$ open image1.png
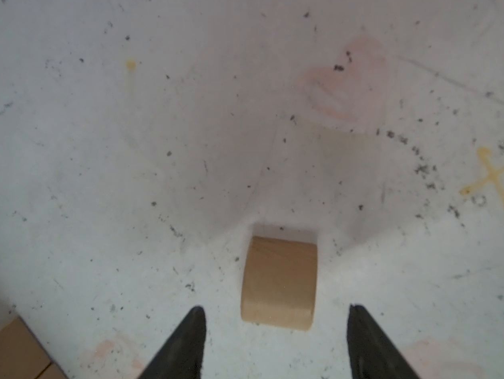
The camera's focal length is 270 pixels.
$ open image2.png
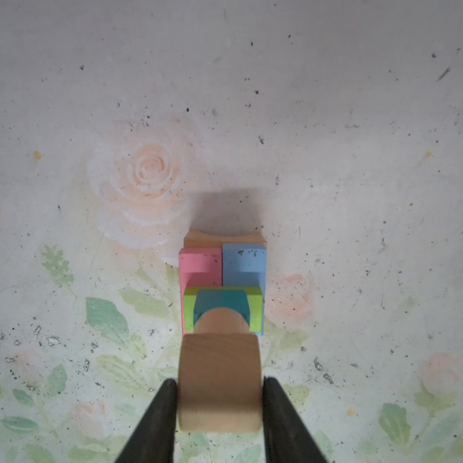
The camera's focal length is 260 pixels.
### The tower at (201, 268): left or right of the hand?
left

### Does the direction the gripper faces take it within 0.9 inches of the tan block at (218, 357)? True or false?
true

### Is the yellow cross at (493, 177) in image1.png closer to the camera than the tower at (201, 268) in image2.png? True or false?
true

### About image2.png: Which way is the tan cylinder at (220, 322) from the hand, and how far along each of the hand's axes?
0.1 inches to the right / 0.3 inches up / 1.1 inches forward

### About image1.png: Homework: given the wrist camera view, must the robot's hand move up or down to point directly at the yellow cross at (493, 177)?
up

